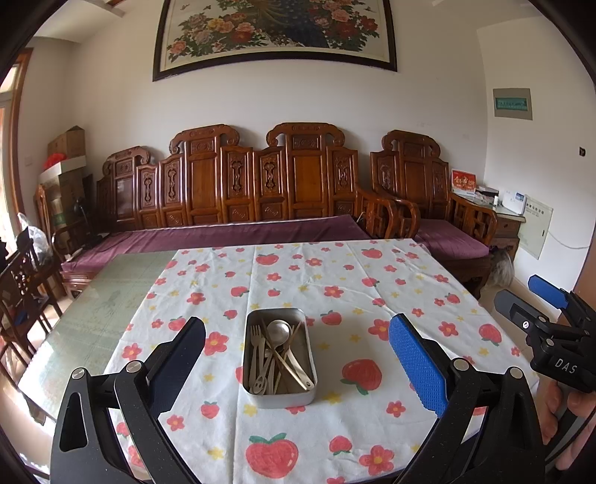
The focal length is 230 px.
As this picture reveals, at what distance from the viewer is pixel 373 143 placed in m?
1.445

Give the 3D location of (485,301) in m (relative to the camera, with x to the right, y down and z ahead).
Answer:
(1.297, 0.332, 1.162)

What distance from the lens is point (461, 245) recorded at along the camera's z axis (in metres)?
1.068

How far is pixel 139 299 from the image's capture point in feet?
1.883

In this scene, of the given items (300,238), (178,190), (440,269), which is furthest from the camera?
(178,190)

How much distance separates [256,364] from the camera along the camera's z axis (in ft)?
1.337

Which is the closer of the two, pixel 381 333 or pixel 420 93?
pixel 381 333

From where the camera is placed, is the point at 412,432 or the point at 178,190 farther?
the point at 178,190

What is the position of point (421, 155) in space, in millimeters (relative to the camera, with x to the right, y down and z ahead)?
(934, -736, 1434)

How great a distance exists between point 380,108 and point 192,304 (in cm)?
166.5

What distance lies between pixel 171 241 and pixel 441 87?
2.324 metres

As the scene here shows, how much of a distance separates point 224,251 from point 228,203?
71.2 cm

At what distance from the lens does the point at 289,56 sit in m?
1.129

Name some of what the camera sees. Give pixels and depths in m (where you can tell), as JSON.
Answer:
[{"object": "tablecloth", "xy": [335, 290], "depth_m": 0.628}, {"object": "metal tin", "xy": [279, 357], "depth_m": 0.404}, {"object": "table", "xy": [93, 309]}, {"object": "long carved wooden bench", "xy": [238, 194], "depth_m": 1.447}, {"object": "big flower painting", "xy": [275, 33]}, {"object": "spoon", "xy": [279, 329], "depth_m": 0.464}]

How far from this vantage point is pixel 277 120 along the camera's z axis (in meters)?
1.352

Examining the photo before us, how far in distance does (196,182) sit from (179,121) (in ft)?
1.634

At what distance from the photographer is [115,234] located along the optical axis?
1360mm

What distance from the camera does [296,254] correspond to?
0.828m
